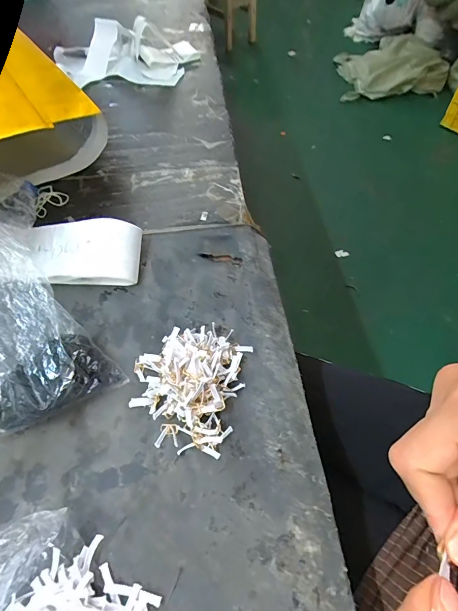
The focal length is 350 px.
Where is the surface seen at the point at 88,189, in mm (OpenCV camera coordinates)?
(-217, -178, 544)

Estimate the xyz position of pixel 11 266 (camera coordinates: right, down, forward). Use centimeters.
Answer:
(-23.7, -4.2, 38.4)

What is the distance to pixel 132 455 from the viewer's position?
1.155 ft

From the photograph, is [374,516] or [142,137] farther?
[142,137]

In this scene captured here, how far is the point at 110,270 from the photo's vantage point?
0.426 metres

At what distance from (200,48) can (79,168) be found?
0.497 metres

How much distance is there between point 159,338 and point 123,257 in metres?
0.108

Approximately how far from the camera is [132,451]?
1.161 feet

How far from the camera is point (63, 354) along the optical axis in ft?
1.162

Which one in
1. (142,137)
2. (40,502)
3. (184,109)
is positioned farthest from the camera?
(184,109)

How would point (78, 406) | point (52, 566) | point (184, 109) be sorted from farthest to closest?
point (184, 109), point (78, 406), point (52, 566)

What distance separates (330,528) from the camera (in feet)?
1.022

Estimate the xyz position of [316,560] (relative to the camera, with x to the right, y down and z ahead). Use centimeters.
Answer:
(7.4, 21.8, 30.1)

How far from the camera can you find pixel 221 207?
0.504 m

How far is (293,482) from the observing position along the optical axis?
1.092 feet

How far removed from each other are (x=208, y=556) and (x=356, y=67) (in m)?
2.615

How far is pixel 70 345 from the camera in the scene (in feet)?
1.194

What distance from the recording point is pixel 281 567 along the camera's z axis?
30.0 centimetres

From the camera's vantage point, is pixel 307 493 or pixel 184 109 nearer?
pixel 307 493

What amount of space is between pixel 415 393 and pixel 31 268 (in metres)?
0.495

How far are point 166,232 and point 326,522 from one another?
381 millimetres

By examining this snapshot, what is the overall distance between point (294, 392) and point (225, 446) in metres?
0.091

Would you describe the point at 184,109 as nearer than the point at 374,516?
No
